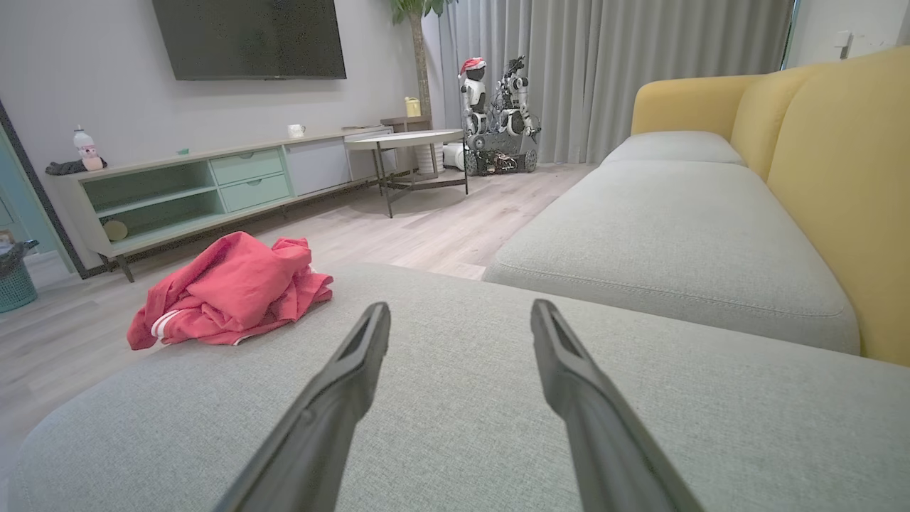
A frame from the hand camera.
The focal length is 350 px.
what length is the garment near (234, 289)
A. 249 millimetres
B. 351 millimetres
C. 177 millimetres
A
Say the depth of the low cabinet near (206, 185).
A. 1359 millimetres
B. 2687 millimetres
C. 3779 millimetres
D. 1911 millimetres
D
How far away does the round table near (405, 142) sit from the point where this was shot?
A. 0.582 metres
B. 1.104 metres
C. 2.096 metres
C
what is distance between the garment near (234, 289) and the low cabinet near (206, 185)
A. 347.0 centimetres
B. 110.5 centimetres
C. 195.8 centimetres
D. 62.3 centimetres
C
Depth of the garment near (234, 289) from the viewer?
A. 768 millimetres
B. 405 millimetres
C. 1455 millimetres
B
